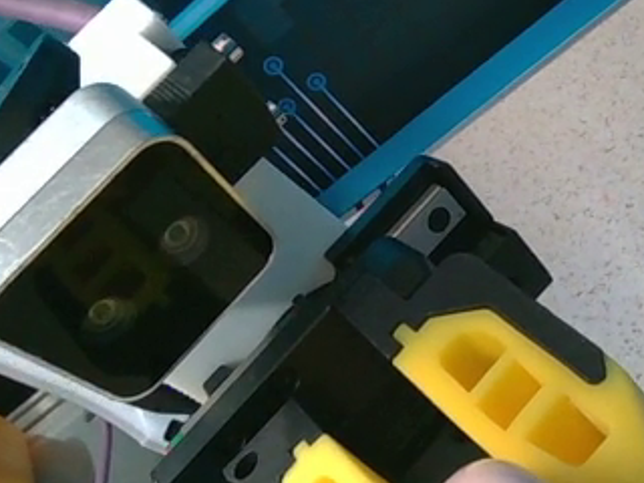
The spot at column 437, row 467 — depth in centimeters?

About 17.3 cm.

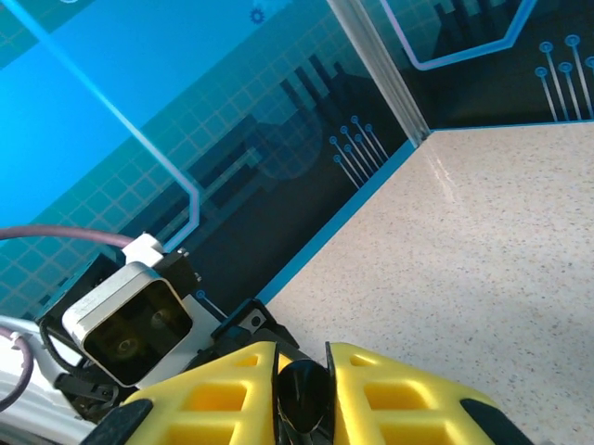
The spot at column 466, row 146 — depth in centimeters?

About 72.5 cm.

